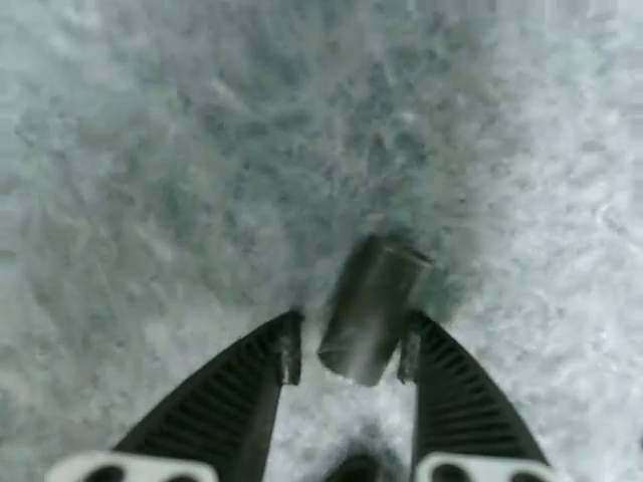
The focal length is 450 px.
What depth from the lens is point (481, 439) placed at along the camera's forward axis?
83 mm

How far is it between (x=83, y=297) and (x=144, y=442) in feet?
0.166

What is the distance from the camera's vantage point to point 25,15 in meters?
0.101

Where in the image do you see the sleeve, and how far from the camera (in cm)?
(373,306), 11.5 cm

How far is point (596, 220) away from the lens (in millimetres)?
121

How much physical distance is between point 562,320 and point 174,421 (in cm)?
10.2

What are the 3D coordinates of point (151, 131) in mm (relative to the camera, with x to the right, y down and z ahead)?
(-43, -26, 108)

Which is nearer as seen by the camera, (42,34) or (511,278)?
(42,34)

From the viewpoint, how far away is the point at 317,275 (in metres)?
0.118

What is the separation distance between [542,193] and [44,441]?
14.6 cm

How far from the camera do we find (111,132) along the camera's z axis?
10.7cm

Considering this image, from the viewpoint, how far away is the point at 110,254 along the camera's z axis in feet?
0.368

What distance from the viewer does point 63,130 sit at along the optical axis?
4.17 inches

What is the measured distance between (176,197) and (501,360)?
0.097 m

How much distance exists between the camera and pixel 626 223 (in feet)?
0.399

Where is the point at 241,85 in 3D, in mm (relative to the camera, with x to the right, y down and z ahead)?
(-22, -37, 107)
